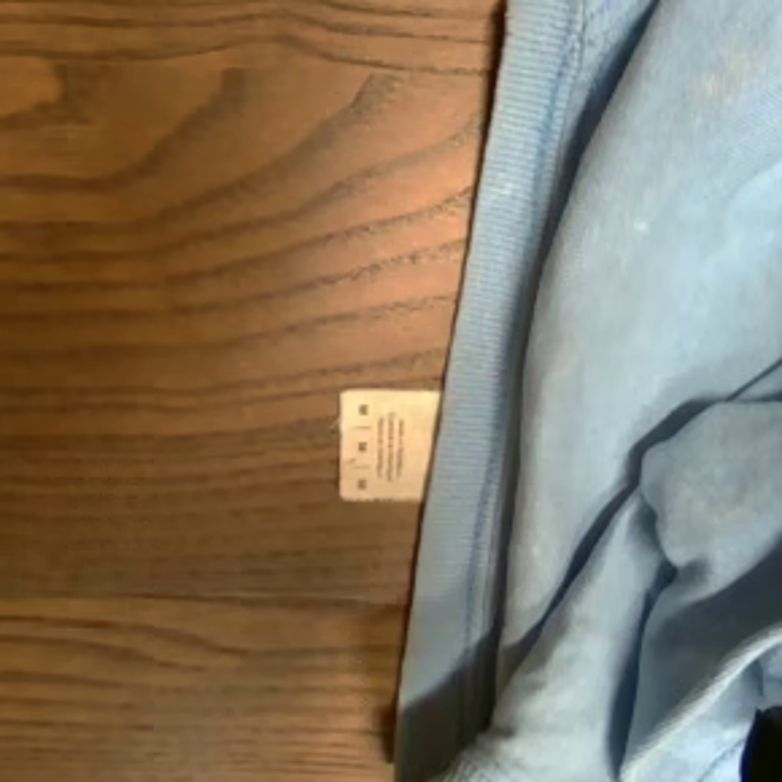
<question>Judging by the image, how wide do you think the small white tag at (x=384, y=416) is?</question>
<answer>That'd be about 2.1 cm.</answer>
